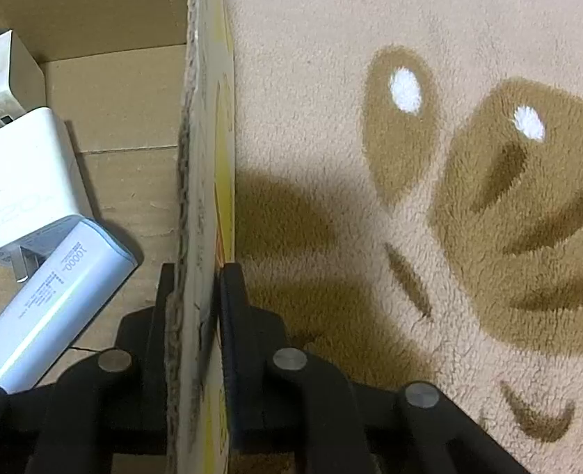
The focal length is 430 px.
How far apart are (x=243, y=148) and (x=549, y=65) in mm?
211

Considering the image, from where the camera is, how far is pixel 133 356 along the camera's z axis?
0.268 ft

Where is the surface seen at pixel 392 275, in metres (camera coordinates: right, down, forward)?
(0.045, 0.018, 0.187)

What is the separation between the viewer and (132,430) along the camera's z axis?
0.225ft

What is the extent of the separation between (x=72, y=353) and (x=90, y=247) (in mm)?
52

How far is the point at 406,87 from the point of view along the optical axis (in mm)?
221

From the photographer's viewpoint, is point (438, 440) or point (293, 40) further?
point (293, 40)

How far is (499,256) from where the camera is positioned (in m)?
0.191

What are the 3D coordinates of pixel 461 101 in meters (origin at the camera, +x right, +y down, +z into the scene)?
(0.098, -0.070, 0.219)

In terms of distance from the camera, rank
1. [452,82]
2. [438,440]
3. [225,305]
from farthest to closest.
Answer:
[452,82], [225,305], [438,440]

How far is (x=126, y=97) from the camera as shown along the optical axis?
0.209m

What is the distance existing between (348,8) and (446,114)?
9.6 cm

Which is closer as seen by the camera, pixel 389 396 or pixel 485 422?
pixel 389 396

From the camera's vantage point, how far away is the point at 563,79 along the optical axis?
0.749 feet

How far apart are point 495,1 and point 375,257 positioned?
0.216 m

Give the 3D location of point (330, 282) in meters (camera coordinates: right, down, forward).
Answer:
(0.017, 0.020, 0.185)

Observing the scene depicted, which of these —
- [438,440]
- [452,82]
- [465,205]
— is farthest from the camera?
[452,82]

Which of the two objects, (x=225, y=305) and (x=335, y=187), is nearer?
(x=225, y=305)

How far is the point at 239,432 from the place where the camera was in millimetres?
71

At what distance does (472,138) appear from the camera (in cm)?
21.0

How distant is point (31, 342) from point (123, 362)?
0.096m

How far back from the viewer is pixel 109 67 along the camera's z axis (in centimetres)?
21.4

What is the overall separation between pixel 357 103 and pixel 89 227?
0.146 meters
